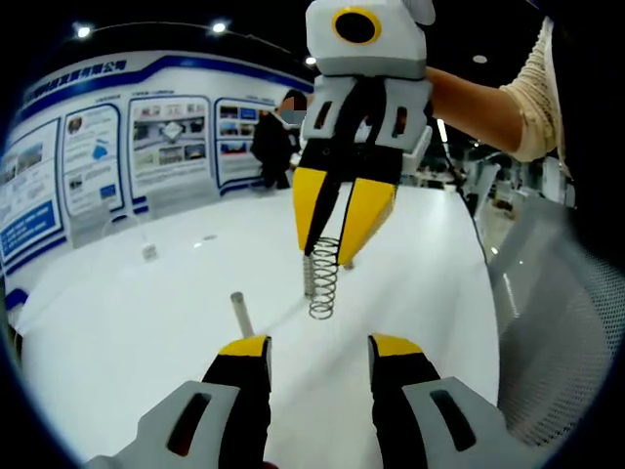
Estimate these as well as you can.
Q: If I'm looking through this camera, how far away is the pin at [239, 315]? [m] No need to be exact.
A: 0.16
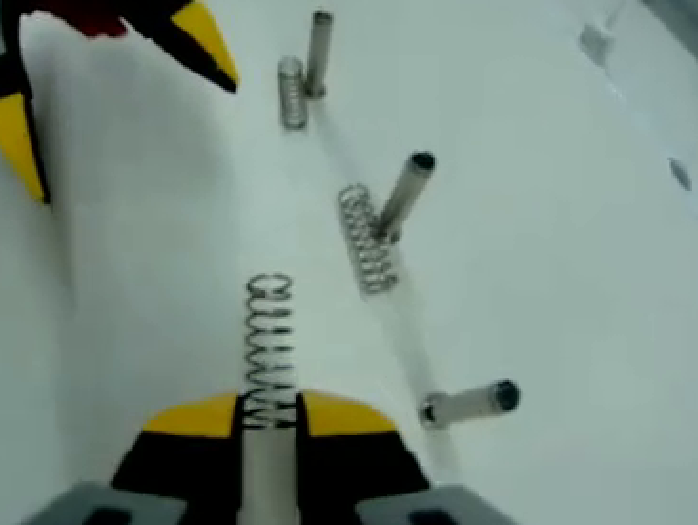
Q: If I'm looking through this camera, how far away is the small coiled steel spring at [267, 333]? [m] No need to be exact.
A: 0.17
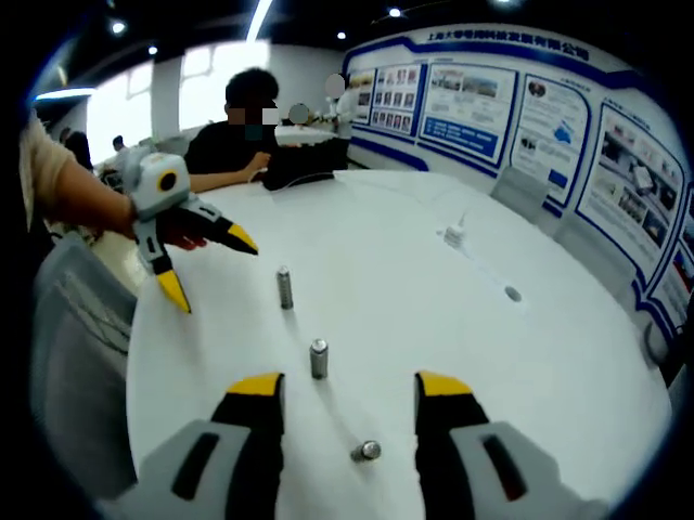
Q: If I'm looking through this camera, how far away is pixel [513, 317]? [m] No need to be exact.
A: 0.29
